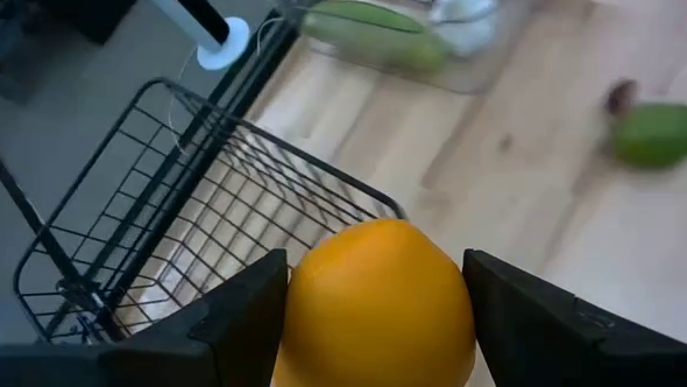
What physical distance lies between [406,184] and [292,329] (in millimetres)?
267

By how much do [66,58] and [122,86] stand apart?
0.683 meters

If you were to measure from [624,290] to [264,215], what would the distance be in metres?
0.311

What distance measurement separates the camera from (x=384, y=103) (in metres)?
0.383

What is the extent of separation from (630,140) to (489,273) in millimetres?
244

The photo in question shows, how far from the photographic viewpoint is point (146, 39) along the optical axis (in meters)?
2.099

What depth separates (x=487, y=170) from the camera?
1.060ft

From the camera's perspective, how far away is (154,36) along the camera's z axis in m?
2.077

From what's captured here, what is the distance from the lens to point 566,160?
0.302 metres

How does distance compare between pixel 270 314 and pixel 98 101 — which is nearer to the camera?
pixel 270 314

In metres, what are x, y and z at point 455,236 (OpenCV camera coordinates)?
(0.094, 0.036, 0.315)

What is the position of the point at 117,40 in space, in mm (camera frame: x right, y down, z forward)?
(-1336, -903, 2210)

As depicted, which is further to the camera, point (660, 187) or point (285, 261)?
point (660, 187)

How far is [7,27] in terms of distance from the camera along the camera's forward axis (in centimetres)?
235.0

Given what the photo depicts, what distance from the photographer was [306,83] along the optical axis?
430 mm

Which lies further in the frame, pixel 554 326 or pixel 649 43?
pixel 649 43

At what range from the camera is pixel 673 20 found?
12.08 inches

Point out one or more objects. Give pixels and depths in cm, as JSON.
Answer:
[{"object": "orange fruit", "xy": [376, 307], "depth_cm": 8.6}]
